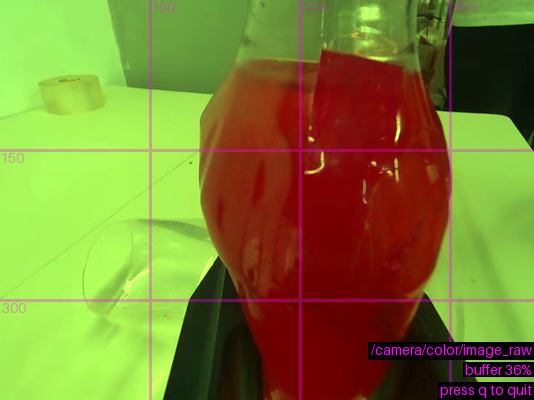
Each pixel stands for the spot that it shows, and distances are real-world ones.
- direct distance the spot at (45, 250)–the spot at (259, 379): 0.264 meters
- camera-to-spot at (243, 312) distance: 0.063 meters
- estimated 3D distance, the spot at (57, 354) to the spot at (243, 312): 0.181 meters
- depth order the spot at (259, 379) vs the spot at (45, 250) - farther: The spot at (45, 250)
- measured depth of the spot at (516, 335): 0.185 meters
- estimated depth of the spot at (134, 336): 0.194 meters
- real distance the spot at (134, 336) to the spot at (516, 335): 0.221 meters
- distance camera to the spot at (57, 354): 0.186 meters
